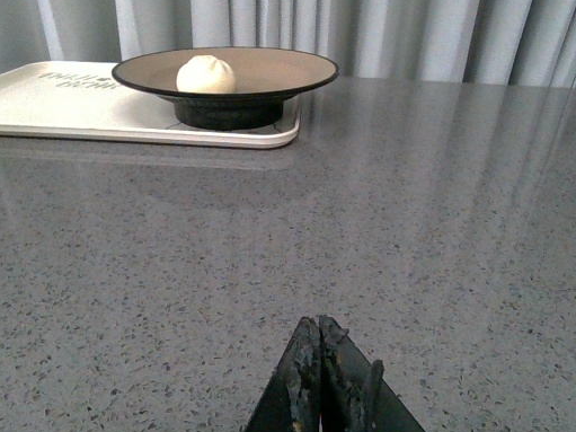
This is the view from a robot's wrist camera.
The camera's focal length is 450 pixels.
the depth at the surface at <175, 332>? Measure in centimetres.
19.8 centimetres, roughly.
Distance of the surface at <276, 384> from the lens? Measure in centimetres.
Approximately 7.5 centimetres.
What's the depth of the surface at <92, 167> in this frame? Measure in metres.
Estimated at 0.355 metres.
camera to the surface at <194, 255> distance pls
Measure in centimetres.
It's about 25.1 centimetres away.
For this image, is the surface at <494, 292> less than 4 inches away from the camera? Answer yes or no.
no
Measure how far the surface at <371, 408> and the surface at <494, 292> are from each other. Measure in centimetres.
Somewhere around 18.9 centimetres.
